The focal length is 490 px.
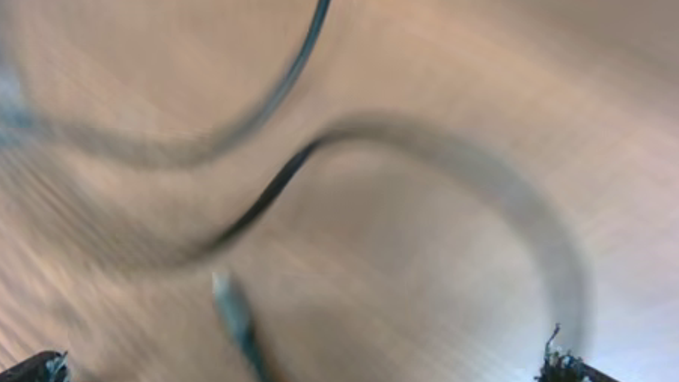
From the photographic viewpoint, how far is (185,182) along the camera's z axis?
0.238 metres

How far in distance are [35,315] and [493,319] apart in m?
0.208

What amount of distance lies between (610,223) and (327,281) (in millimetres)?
125

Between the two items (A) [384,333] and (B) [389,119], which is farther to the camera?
(B) [389,119]

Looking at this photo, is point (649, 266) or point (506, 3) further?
point (506, 3)

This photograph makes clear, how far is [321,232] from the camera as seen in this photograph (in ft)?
0.736

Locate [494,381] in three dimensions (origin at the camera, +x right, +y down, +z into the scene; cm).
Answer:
(6.2, 7.6, 19.7)

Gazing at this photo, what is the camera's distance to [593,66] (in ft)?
0.803

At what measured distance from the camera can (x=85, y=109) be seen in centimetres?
25.9

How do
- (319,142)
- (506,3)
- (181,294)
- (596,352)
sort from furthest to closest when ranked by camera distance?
1. (506,3)
2. (319,142)
3. (181,294)
4. (596,352)

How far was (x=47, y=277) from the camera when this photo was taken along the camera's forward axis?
0.740ft

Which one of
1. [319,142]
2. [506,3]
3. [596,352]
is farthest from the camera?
[506,3]

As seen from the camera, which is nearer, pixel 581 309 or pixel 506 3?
pixel 581 309

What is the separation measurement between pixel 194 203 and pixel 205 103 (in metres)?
0.056

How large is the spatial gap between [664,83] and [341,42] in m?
0.156

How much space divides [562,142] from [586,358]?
9.6 centimetres

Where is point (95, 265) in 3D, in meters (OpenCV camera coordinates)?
(-0.117, 0.036, 0.226)

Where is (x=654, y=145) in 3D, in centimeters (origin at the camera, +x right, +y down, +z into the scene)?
(14.1, -2.0, 22.8)

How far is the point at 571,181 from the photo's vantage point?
22.5cm

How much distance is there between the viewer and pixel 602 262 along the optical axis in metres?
0.211

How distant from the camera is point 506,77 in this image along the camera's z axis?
9.70 inches

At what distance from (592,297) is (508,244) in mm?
39

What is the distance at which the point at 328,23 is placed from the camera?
266 millimetres
